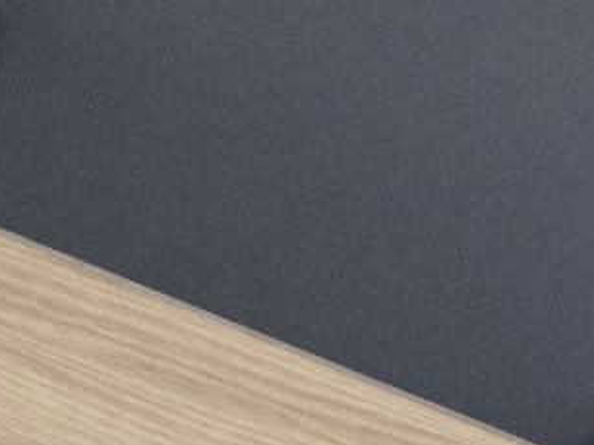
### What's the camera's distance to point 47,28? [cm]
The depth is 100.8 cm.

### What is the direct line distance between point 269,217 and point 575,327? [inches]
Around 18.1 in.

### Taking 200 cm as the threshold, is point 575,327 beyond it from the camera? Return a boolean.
False

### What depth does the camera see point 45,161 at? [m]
That's 1.007 m.

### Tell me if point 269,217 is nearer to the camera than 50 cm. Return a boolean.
False

